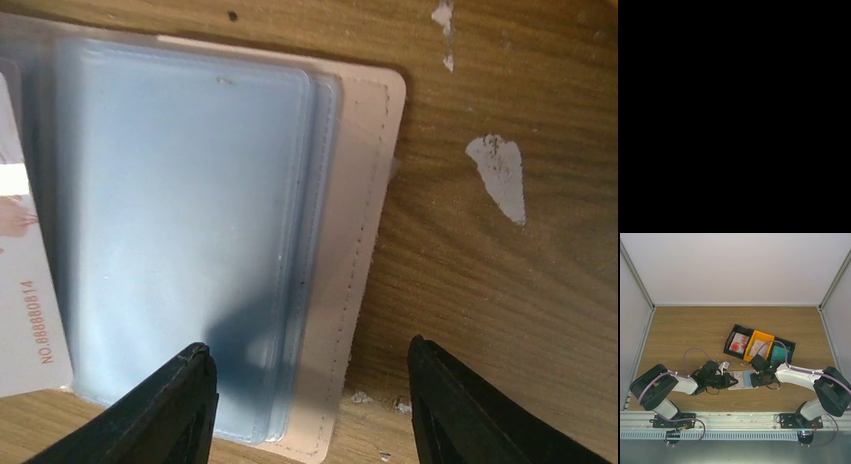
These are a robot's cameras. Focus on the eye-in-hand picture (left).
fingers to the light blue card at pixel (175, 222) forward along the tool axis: 1.7 cm
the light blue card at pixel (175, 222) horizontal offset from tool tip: left: 3.5 cm
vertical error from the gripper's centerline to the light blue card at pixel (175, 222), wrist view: up: 3.1 cm
